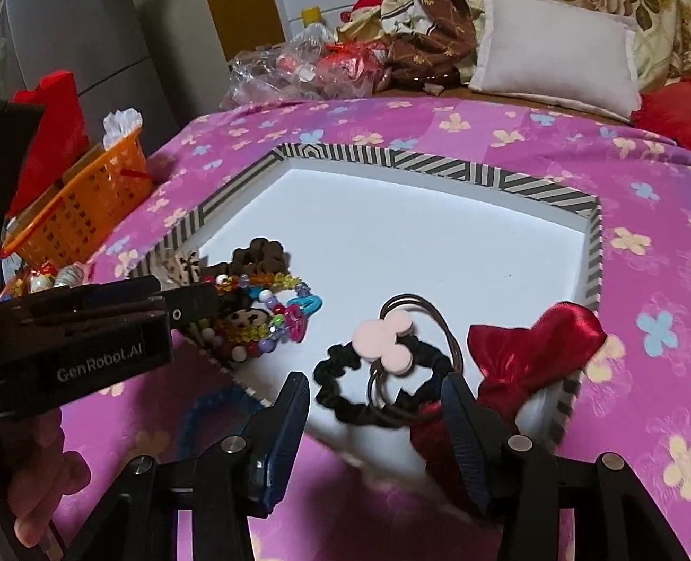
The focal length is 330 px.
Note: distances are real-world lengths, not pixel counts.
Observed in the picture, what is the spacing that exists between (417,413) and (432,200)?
0.622 ft

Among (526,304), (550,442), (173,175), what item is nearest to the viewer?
(550,442)

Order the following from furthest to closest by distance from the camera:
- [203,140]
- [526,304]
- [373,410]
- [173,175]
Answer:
[203,140] > [173,175] > [526,304] > [373,410]

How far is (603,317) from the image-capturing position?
0.16m

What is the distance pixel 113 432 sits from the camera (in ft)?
0.60

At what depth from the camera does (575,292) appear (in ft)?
0.58

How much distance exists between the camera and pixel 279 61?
0.76 metres

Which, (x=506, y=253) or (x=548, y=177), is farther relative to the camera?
(x=548, y=177)

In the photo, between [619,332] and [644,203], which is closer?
[619,332]

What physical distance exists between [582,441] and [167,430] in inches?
9.71

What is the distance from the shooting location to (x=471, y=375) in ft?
0.53

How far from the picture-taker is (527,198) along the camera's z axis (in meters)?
0.22

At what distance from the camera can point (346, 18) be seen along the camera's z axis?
0.80m

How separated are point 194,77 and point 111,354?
1691mm

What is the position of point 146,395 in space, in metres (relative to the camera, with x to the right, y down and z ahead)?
(-0.151, 0.083, 0.202)

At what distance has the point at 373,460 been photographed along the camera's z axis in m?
0.14

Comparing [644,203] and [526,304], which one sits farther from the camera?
[644,203]

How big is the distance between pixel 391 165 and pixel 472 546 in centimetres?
29.3

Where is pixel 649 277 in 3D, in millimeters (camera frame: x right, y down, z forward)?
(228, -7, 167)

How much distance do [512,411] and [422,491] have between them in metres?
0.06

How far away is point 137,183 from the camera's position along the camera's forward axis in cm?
46.1

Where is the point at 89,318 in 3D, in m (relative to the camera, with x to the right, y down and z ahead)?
(-0.088, 0.011, 0.086)

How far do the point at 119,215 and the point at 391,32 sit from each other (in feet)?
2.40
